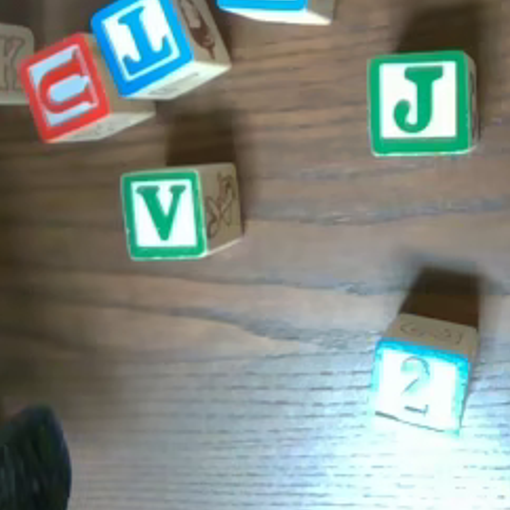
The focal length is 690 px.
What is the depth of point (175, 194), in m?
0.227
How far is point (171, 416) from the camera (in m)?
0.273
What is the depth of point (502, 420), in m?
0.239
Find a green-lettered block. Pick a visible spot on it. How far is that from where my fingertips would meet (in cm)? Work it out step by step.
Where the fingertips would meet: at (358, 450), depth ≈ 9.5 cm
Green-lettered block: at (424, 116), depth ≈ 20.3 cm
Forward = object depth - fingertip depth = 20.3 - 9.5 = 10.8 cm
Right of the fingertips ≈ 1.9 cm
Down from the fingertips ≈ -5.9 cm
Distance = sqrt(forward^2 + right^2 + down^2) = sqrt(10.8^2 + 1.9^2 + (-5.9)^2) = 12.5 cm
